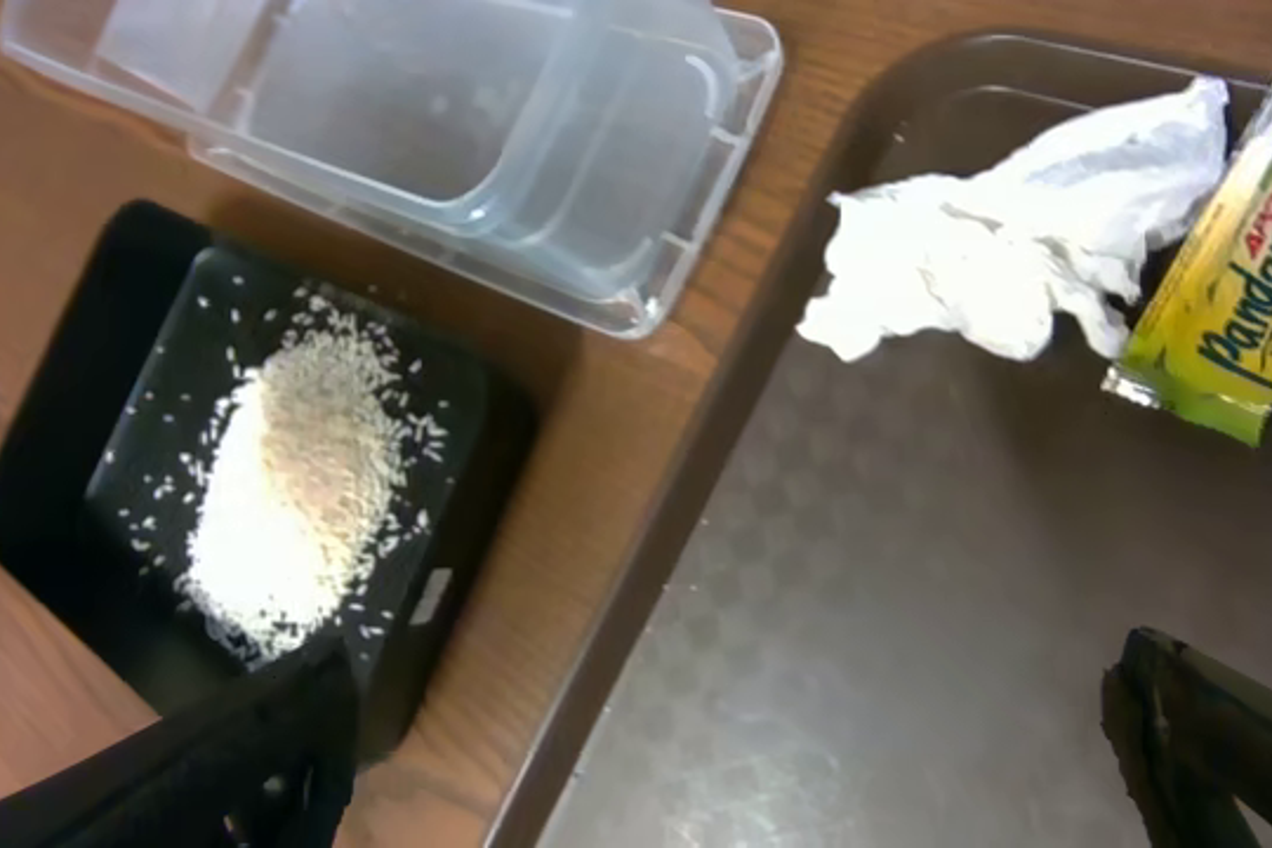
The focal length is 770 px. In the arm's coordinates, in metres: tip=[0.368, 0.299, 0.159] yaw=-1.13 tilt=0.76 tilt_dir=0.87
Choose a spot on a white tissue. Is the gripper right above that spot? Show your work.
White tissue: at (966, 255)
Spot straight below the gripper: (912, 647)
Error right in the image ≈ 0.026 m
Error up in the image ≈ 0.117 m
Image right, in the arm's axes = (cos(yaw), sin(yaw)) = (cos(-1.13), sin(-1.13)) = (0.427, -0.904)
Image up, in the arm's axes = (-sin(yaw), cos(yaw)) = (0.904, 0.427)
Move = error right * image right + error up * image up = 0.026 * (0.427, -0.904) + 0.117 * (0.904, 0.427) = (0.117, 0.026) m
New position = tip + move = (0.368, 0.299) + (0.117, 0.026) = (0.485, 0.325) m
Distance to move = sqrt(0.117^2 + 0.026^2) = 0.120 m
Lined up (within 0.02 m)? 0.120 >= 0.02, so no
